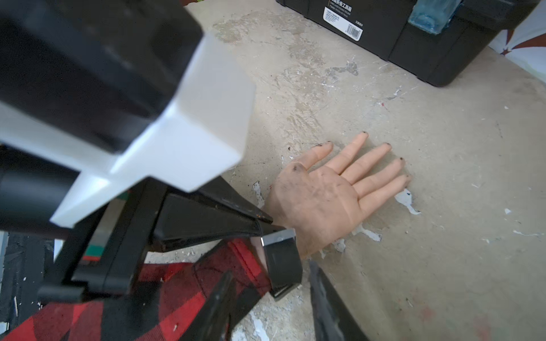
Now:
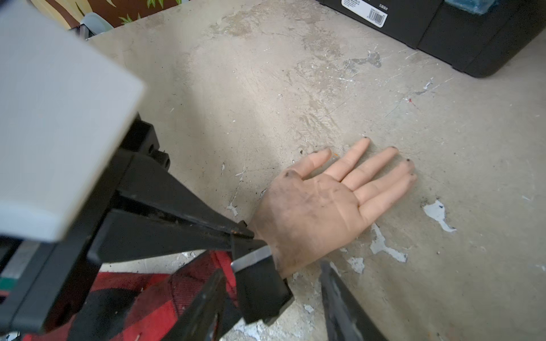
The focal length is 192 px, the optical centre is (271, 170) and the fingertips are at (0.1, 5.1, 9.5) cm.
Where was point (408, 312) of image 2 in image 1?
[382, 283]
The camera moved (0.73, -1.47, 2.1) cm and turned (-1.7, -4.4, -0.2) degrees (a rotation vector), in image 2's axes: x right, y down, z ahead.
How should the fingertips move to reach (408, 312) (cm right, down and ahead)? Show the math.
Match in image 1: (382, 283)
Lens distortion: small
With the camera's turn undone = (382, 283) rotated by (1.7, 4.4, 0.2) degrees = (400, 281)
Disparity in y = 281 - 312 = -31 px
Pixels from centre = 281 - 170 = 111 px
Depth = (focal length * move down - pixels from centre * move ahead) / disparity = (192 * (-1.47) - 111 * 2.1) / (-31) = (-282.24 - 233.1) / (-31) = -515.34 / (-31) = 16.6 cm
Right of the camera ~ 11.9 cm
Down from the camera ~ 11.6 cm
Offset = (right, down, depth) - fingertips = (11.9, 11.6, 16.6) - (0.1, 5.1, 9.5) = (11.8, 6.5, 7.1) cm
Between the fingers? no
